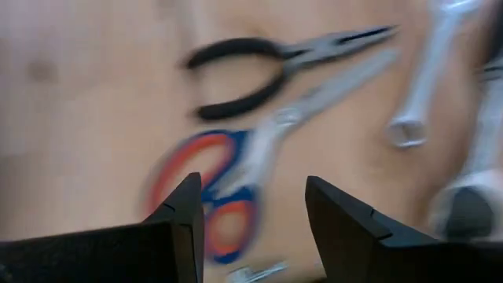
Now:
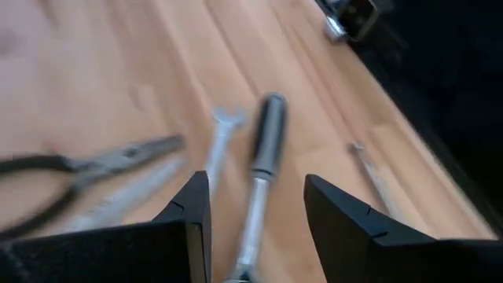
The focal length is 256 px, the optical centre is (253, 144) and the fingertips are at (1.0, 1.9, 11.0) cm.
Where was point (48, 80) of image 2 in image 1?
out of view
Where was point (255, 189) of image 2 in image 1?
[490, 94]
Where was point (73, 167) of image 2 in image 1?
[283, 53]
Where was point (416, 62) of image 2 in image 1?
out of view
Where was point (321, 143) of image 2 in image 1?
out of view
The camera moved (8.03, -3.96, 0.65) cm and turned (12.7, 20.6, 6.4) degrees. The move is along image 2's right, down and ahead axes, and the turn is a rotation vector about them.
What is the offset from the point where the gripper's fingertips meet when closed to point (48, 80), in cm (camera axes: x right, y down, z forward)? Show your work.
Same point in image 1: out of view, so can't triangulate
Depth by eye ≈ 21.7 cm
Right of the camera ≈ -17.7 cm
Down from the camera ≈ -5.5 cm
From the fingertips = (right, down, depth) - fingertips = (-17.7, -5.5, 21.7) - (1.0, 1.9, 11.0) = (-18.7, -7.4, 10.7) cm
Would closing now pinch that exact spot? no
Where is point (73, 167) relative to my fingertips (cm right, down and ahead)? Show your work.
Same point in image 1: (283, 53)
Lens distortion: small
With the camera's turn undone = (283, 53) rotated by (-12.7, -20.6, -6.4) degrees = (183, 114)
Parallax in x = 183 - 73 = 110 px
Pixels from centre = 183 - 253 = -70 px
Depth = (focal length * move right - pixels from centre * move ahead) / parallax = (256 * 8.03 - (-70) * 0.65) / 110 = (2055.68 - (-45.5)) / 110 = 2101.18 / 110 = 19.1 cm
Right of the camera ≈ -13.6 cm
Down from the camera ≈ 1.7 cm
From the fingertips = (right, down, depth) - fingertips = (-13.6, 1.7, 19.1) - (1.0, 1.9, 11.0) = (-14.6, -0.2, 8.1) cm
Would closing now pinch that exact spot? no
